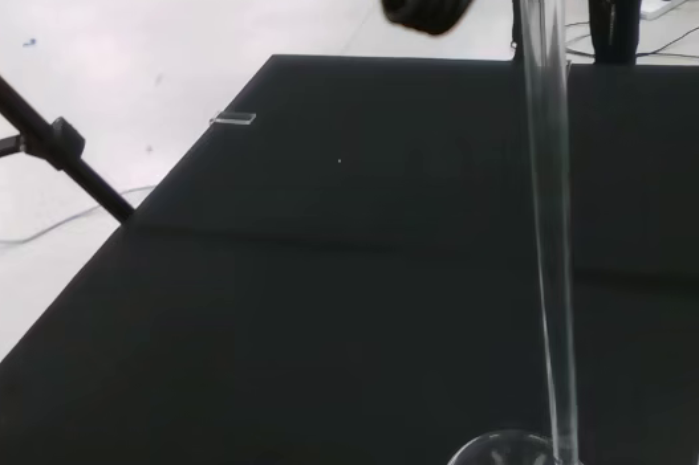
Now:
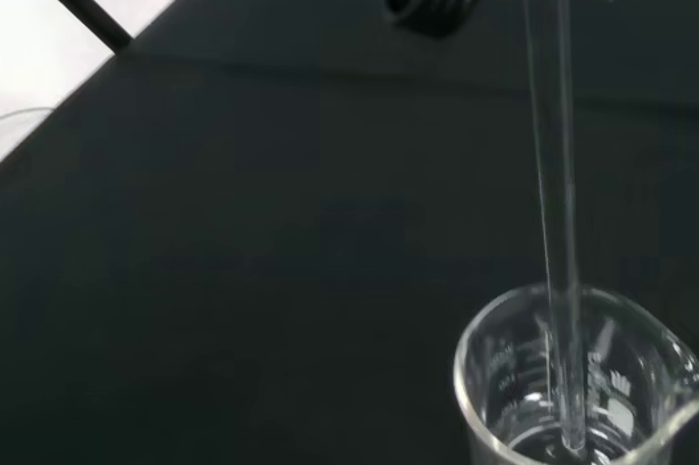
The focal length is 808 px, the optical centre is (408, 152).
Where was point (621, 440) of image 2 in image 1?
out of view
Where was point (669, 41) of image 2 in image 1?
[579, 213]
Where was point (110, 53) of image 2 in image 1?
[118, 225]
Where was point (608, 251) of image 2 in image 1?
[539, 393]
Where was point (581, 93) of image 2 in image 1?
[513, 258]
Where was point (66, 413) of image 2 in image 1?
out of view
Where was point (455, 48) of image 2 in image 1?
[411, 218]
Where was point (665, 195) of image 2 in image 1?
[580, 345]
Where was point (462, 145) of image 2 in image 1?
[421, 304]
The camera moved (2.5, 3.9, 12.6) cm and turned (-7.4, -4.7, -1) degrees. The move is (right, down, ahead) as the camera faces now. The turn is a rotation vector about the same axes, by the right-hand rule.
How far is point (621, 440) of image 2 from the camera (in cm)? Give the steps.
In image 1: out of view, so can't triangulate
Estimated depth ≈ 29.7 cm
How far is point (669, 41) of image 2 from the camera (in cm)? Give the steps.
In image 1: (579, 213)
Lens distortion: small
Without the rotation = (579, 213) rotated by (7.4, 4.7, 1) degrees = (649, 112)
Shift in y = 112 - 41 = 71 px
Pixels from centre = 112 - 152 = -40 px
Depth = (focal length * move down - pixels from centre * move ahead) / shift = (808 * 3.9 - (-40) * 12.6) / 71 = (3151.2 - (-504)) / 71 = 3655.2 / 71 = 51.5 cm
